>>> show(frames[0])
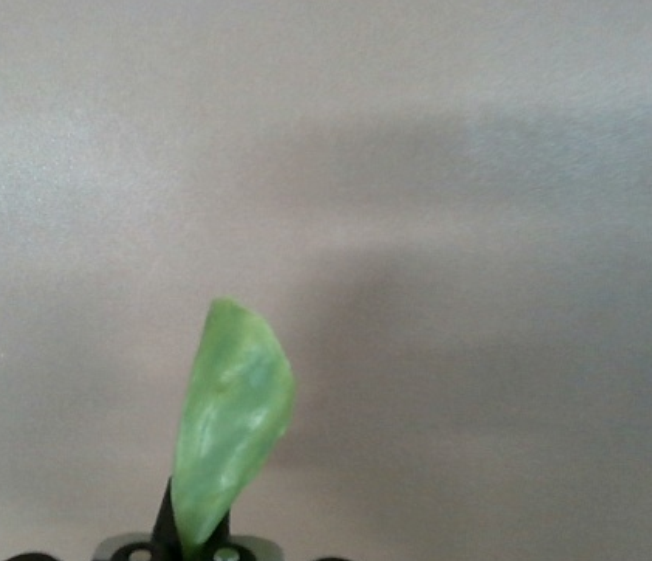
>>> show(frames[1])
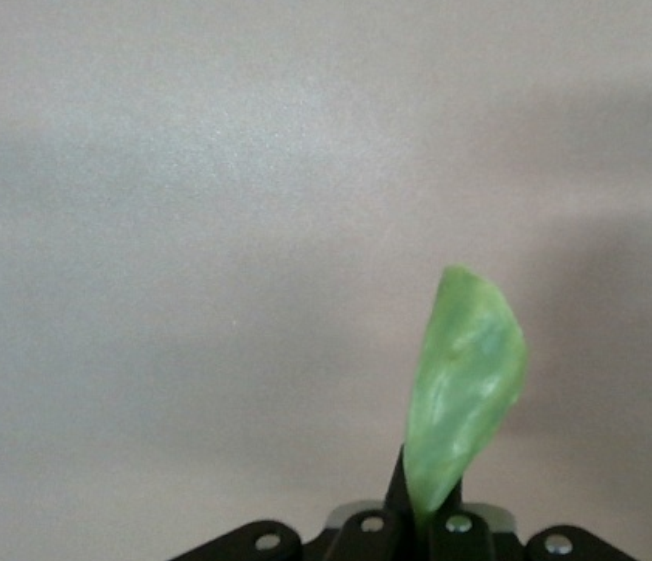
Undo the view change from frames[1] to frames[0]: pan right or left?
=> left
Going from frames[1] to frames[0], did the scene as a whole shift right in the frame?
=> no
